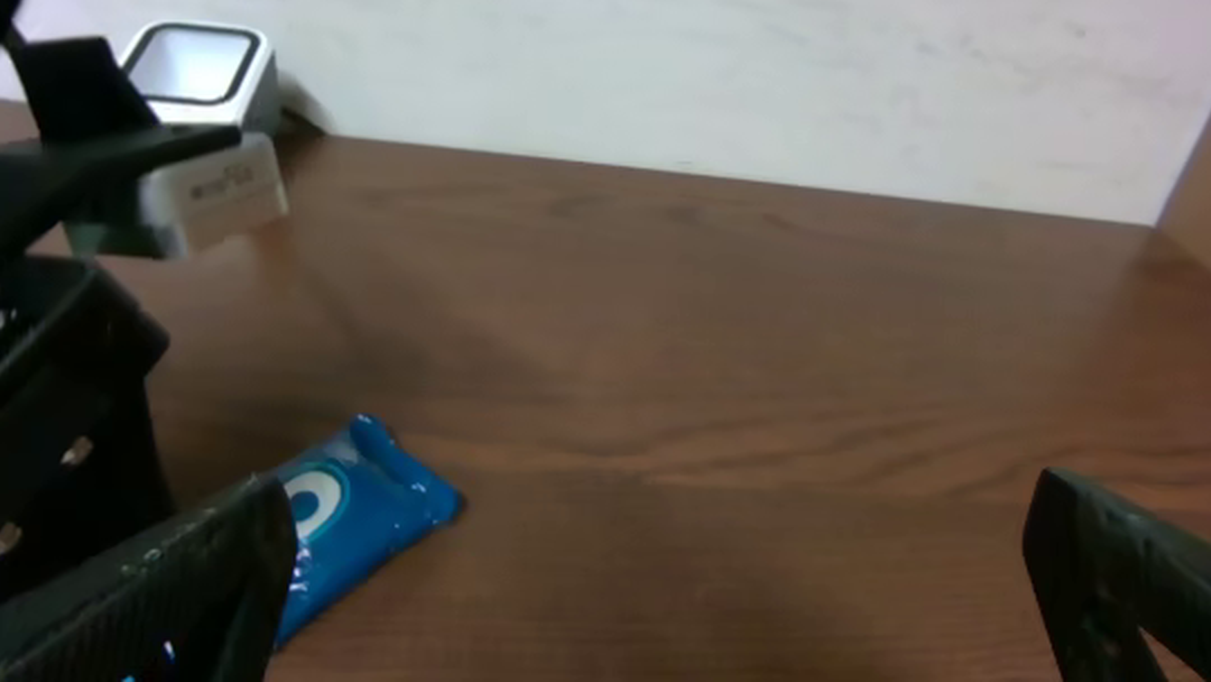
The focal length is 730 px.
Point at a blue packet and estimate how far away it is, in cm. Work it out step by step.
Location: (373, 501)
Edges: (290, 463), (371, 573)
Span in pixels = sqrt((371 - 290)^2 + (573 - 463)^2) = 137 px
Real span ≈ 5.0 cm
Distance from the camera = focal length * real span / span in pixels = 730 * 5.0 / 137 = 26.6 cm
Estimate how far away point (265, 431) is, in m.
0.316
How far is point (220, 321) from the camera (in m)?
0.373
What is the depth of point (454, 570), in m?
0.270
